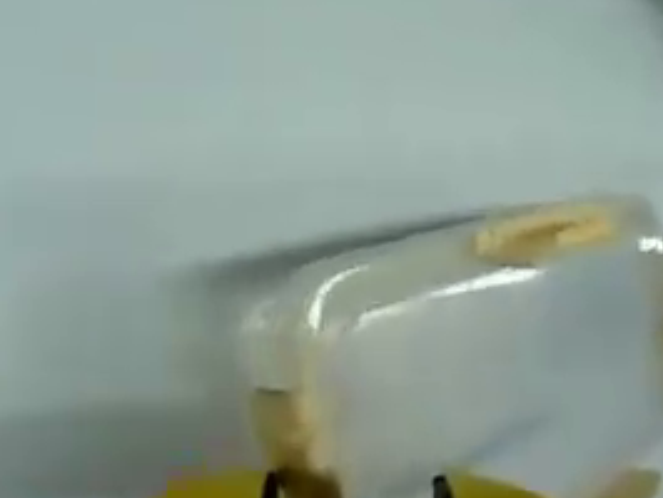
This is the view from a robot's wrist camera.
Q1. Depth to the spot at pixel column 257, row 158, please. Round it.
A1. About 19 cm from the camera.

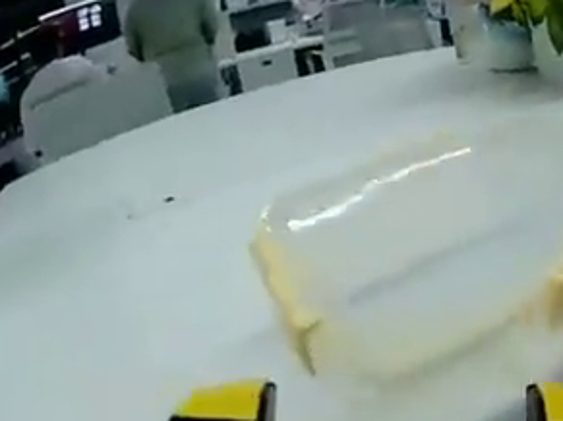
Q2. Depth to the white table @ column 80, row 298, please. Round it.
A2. About 30 cm from the camera.

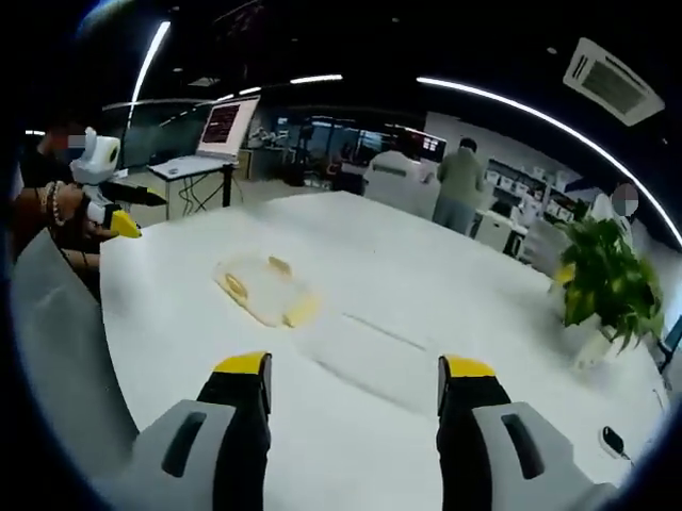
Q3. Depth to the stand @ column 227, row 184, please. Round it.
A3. About 81 cm from the camera.

